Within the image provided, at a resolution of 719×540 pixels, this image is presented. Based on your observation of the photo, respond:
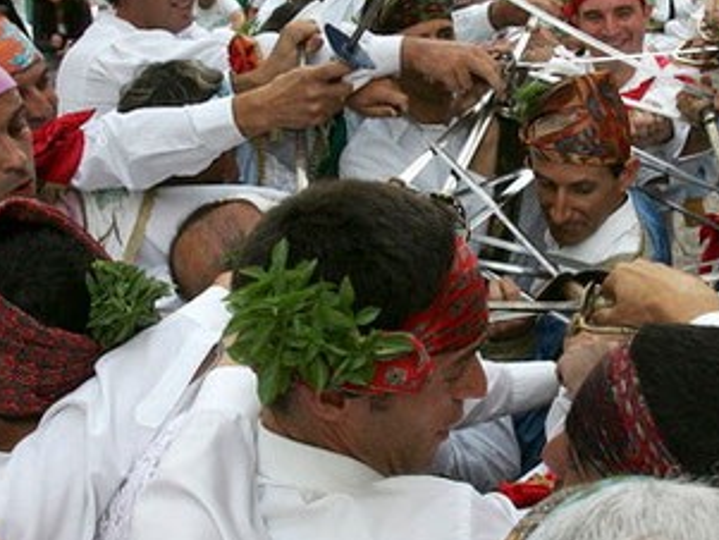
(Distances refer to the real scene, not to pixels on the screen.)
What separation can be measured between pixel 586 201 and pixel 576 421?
5.24ft

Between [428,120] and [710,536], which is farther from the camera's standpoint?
[428,120]

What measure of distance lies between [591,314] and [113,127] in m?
1.60

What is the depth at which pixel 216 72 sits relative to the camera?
3842 millimetres

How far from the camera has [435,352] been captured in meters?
1.89

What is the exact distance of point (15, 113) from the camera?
10.5ft

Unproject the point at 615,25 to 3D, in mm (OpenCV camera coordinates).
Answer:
(1089, -1046, 4545)

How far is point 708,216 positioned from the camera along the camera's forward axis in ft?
12.0

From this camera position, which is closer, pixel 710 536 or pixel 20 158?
pixel 710 536

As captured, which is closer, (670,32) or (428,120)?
(428,120)

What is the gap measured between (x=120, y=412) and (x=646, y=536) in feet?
3.96

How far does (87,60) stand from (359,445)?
251cm

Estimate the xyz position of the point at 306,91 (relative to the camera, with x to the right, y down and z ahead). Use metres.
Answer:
(-0.14, -0.51, 3.17)

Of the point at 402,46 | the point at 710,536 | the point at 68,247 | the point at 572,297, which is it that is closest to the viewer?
the point at 710,536

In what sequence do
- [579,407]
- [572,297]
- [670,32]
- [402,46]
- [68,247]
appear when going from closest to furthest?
[579,407], [68,247], [572,297], [402,46], [670,32]

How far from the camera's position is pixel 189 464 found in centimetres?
177

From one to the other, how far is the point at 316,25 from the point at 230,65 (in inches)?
17.3

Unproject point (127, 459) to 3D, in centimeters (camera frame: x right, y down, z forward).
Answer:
(-40, 33, 207)

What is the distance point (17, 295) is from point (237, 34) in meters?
2.34

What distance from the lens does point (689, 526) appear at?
3.83 ft

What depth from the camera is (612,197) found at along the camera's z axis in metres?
3.33

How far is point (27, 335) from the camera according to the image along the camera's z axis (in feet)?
7.28

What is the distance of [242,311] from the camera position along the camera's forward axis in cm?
178
